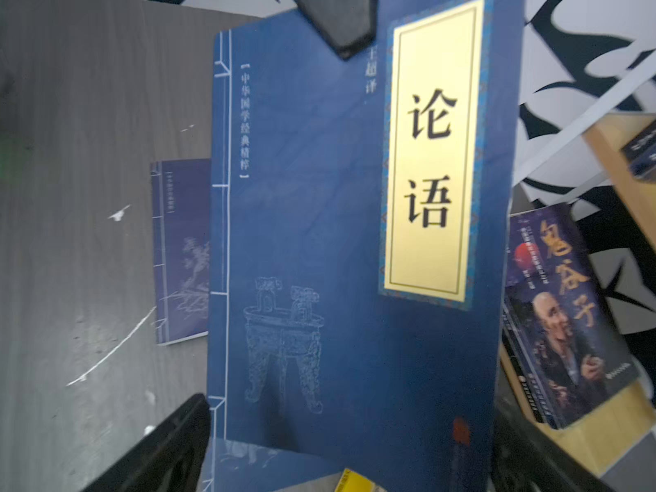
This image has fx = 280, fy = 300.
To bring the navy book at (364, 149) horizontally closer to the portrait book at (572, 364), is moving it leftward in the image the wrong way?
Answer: Yes.
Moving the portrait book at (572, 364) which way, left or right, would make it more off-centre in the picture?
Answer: Right.
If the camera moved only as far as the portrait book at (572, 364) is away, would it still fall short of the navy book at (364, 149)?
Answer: No.
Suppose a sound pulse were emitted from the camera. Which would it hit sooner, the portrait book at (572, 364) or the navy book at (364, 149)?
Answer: The navy book.
